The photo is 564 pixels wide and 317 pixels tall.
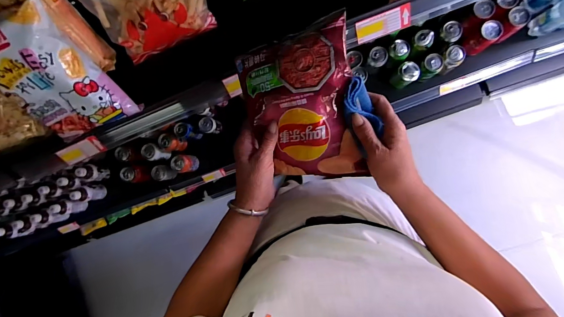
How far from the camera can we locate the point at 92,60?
48.2cm

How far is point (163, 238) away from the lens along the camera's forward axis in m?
1.630

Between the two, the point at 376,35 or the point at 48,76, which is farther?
the point at 376,35

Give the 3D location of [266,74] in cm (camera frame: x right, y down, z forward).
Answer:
(-2.1, -11.3, 38.8)

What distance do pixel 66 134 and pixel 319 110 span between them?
45.3 centimetres

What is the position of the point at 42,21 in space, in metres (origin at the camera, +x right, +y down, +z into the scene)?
(-0.328, -0.188, 0.386)

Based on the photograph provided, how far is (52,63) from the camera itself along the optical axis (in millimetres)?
413

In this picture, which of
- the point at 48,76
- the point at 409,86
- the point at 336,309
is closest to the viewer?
the point at 336,309

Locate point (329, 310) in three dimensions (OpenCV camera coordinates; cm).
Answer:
(4.1, 13.1, 25.2)

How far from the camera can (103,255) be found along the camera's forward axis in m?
1.545

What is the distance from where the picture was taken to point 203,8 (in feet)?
1.622

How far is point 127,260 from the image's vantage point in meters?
1.605

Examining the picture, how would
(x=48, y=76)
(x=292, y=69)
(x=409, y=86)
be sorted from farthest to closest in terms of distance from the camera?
(x=409, y=86)
(x=48, y=76)
(x=292, y=69)

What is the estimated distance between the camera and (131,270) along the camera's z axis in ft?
5.325

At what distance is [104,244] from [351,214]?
5.129 ft

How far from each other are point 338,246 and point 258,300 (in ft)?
0.433

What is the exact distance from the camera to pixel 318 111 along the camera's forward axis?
38.0 cm

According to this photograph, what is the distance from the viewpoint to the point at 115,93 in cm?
49.1

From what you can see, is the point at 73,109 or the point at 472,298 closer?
the point at 472,298

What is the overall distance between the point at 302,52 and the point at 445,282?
0.992 feet

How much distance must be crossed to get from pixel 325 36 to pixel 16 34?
1.353ft

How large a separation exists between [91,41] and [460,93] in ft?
4.798
